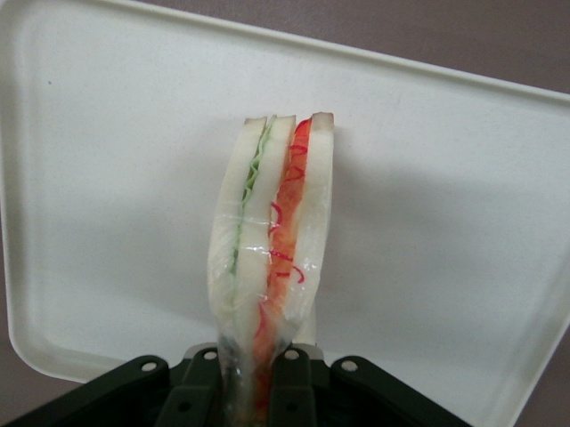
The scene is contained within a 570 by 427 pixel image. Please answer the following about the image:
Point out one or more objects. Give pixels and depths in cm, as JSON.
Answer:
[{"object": "sandwich", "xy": [272, 258], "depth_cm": 12.4}]

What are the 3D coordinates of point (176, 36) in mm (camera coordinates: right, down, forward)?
(-63, -104, 196)

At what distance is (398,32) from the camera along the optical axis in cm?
18.8

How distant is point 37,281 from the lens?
0.252 metres

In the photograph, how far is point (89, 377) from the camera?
27.2cm

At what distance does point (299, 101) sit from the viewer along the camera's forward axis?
20.2 cm

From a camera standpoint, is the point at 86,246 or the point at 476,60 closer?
the point at 476,60

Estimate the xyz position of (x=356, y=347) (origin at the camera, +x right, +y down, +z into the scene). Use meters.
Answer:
(0.050, 0.094, 0.250)

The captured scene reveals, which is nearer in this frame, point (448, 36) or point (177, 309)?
point (448, 36)

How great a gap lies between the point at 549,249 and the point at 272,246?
0.195m

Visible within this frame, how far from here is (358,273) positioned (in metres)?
0.232

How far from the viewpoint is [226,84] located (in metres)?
0.202

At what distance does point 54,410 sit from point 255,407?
0.056 m

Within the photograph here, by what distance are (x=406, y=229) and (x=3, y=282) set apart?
0.295m

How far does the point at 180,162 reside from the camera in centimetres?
21.8

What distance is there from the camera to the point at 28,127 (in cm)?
21.9

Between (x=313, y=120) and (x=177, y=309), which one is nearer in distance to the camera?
(x=313, y=120)

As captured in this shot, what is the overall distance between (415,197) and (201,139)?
0.450ft
